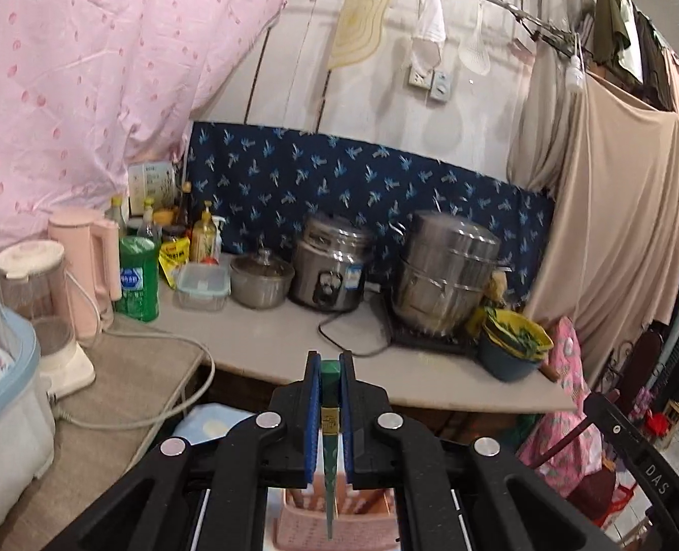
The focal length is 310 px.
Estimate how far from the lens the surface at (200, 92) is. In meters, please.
Close to 0.861 m.
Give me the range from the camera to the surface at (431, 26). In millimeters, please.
About 733 mm.
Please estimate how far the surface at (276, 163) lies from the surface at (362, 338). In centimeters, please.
They're about 66.4 cm apart.
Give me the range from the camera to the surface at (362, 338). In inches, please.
33.3 in, roughly.
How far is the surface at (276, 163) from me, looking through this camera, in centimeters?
Roughly 104.1 cm.
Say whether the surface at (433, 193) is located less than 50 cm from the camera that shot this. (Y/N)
N.
